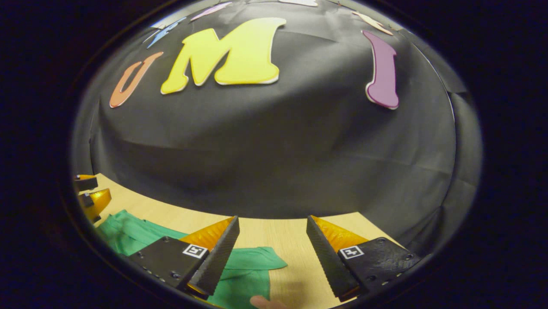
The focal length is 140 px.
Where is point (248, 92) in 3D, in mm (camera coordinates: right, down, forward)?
(-53, -148, 259)

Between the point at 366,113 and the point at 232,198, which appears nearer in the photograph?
the point at 366,113

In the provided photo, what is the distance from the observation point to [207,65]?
248 millimetres

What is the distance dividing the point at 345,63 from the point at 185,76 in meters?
0.407

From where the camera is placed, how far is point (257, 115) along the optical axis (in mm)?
269

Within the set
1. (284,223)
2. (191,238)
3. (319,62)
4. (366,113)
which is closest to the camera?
(191,238)

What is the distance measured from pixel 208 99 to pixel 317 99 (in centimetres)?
24.0

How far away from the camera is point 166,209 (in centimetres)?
27.1

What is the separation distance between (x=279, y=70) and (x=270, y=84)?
0.043 meters

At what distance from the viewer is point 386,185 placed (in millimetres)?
295

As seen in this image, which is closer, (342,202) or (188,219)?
(188,219)

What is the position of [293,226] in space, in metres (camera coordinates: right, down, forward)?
(0.049, 0.202, 0.296)

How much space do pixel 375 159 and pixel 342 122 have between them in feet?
0.490

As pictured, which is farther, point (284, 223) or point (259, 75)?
point (284, 223)

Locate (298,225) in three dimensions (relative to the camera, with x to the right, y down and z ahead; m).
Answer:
(0.062, 0.202, 0.303)

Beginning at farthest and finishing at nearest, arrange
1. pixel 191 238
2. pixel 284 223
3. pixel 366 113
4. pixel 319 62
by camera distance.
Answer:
pixel 284 223, pixel 366 113, pixel 319 62, pixel 191 238

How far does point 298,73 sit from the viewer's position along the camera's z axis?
242 millimetres

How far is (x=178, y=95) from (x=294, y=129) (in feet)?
1.048

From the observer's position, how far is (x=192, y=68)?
0.249 meters

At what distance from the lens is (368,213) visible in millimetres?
326

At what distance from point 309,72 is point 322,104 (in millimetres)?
85

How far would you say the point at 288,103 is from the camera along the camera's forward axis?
0.858ft

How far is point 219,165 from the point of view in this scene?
0.985ft
